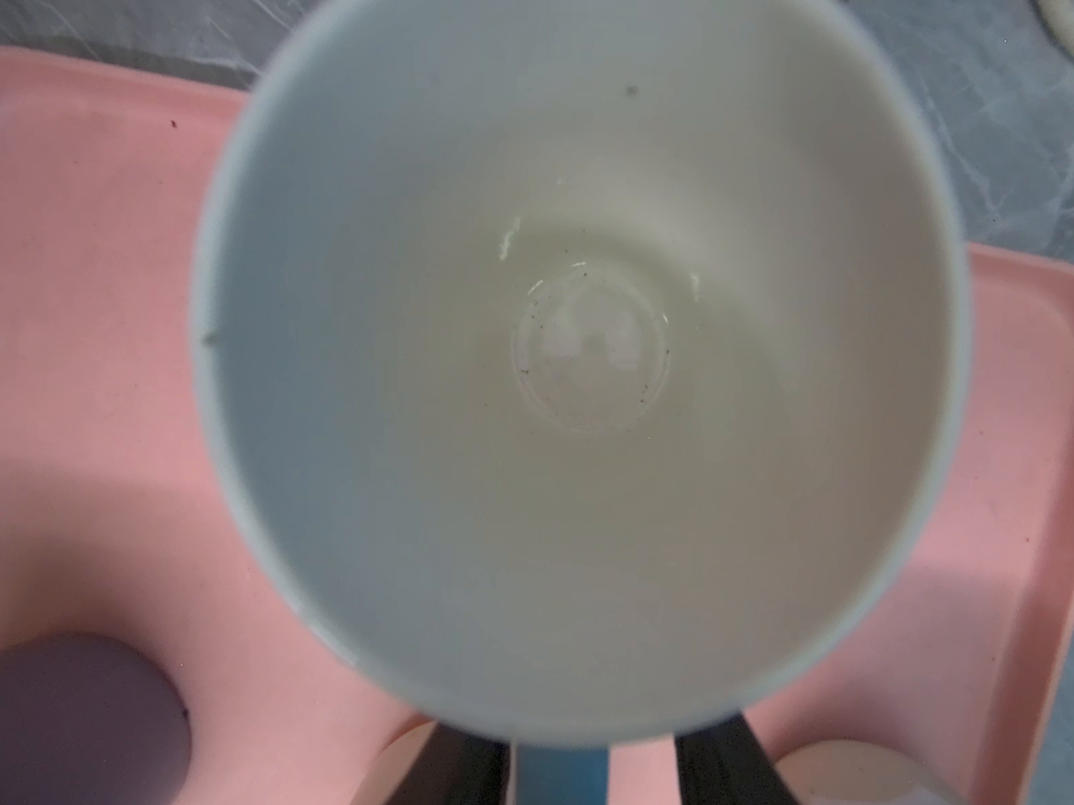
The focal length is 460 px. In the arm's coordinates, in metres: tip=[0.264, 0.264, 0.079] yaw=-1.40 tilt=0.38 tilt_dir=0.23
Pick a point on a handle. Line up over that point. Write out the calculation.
Handle: at (559, 778)
Where the gripper would land: (594, 657)
Error right in the image ≈ -0.005 m
Error up in the image ≈ 0.003 m
Image right, in the arm's axes = (cos(yaw), sin(yaw)) = (cos(-1.40), sin(-1.40)) = (0.170, -0.985)
Image up, in the arm's axes = (-sin(yaw), cos(yaw)) = (0.985, 0.170)
Move = error right × image right + error up × image up = -0.005 × (0.170, -0.985) + 0.003 × (0.985, 0.170) = (0.002, 0.005) m
New position = tip + move = (0.264, 0.264) + (0.002, 0.005) = (0.266, 0.269) m
Distance to move = √(0.002² + 0.005²) = 0.005 m
Lined up before moving (within 0.02 m)? 0.005 < 0.02, so yes
